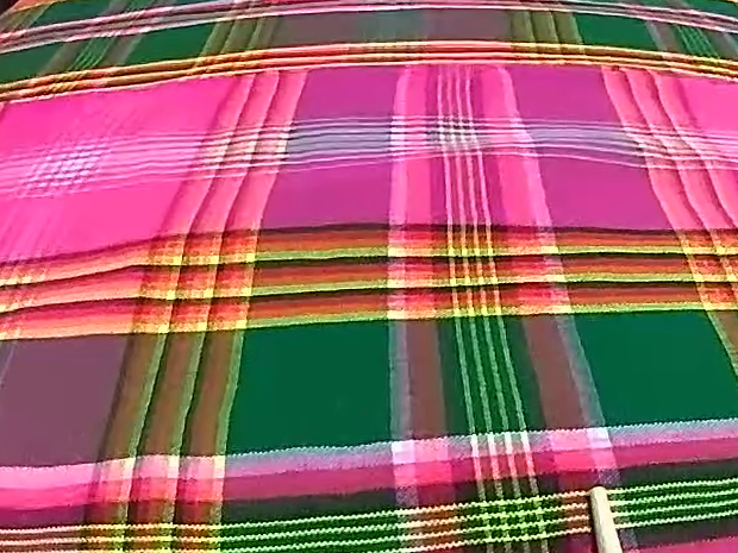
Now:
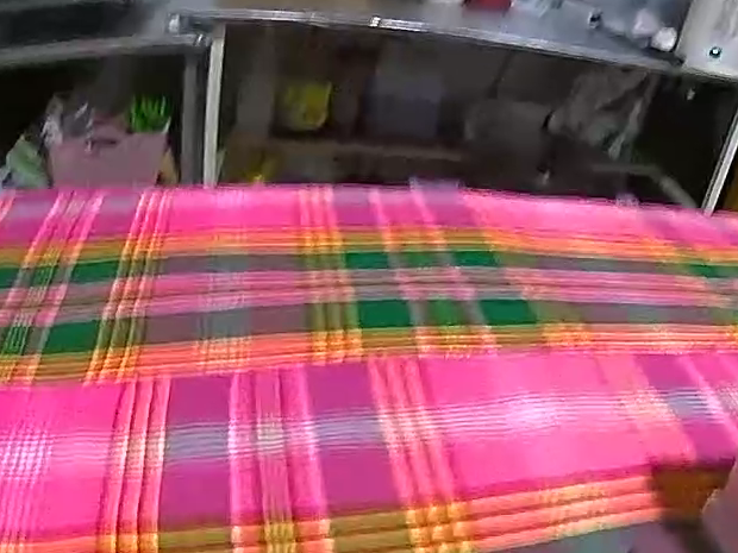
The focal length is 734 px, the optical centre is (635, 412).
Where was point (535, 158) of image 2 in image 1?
hidden
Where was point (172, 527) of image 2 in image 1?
[283, 238]
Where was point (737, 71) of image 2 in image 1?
out of view
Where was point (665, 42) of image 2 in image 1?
out of view
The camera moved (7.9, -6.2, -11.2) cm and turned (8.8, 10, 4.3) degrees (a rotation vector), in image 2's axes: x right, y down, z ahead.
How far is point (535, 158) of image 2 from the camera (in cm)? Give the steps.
In image 1: hidden, so can't triangulate
Depth by eye ≈ 151.9 cm
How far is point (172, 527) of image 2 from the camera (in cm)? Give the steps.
In image 1: (283, 238)
Lens distortion: too large to triangulate
Depth by eye ≈ 26.8 cm
